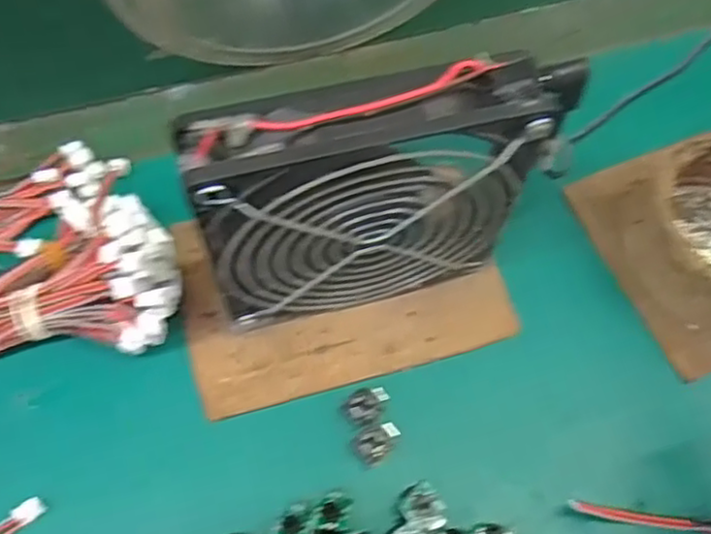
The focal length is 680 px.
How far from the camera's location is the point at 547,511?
28.1 cm

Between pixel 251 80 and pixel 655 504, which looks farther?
pixel 251 80

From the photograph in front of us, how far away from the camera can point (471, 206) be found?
257 mm

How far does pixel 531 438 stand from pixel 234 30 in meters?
0.240

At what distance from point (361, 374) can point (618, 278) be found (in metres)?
0.132

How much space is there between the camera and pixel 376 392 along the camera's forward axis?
29.4 cm

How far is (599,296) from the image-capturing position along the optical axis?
0.320m

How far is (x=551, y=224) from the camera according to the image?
1.083ft

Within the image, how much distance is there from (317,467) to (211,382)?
2.30 inches

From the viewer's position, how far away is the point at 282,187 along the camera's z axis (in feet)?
0.691

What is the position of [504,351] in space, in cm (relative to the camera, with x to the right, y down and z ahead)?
(6.9, 3.9, 31.1)

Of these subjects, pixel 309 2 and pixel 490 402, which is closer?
pixel 490 402

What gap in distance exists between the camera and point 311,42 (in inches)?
14.20

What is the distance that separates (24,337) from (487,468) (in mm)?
204

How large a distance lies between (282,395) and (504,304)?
10.9cm

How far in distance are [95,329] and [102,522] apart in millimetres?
78

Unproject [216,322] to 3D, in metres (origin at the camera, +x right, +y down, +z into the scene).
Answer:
(-0.061, 0.025, 0.301)

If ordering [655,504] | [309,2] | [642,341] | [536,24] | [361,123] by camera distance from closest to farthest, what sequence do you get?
[361,123] < [655,504] < [642,341] < [309,2] < [536,24]

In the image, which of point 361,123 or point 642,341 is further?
point 642,341

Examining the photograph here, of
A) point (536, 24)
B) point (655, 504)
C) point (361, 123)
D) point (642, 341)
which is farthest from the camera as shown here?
point (536, 24)

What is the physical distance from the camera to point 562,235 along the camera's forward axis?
0.330 m

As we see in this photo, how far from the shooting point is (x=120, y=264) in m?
0.263

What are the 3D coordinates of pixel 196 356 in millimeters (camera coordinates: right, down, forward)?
(-69, 39, 296)
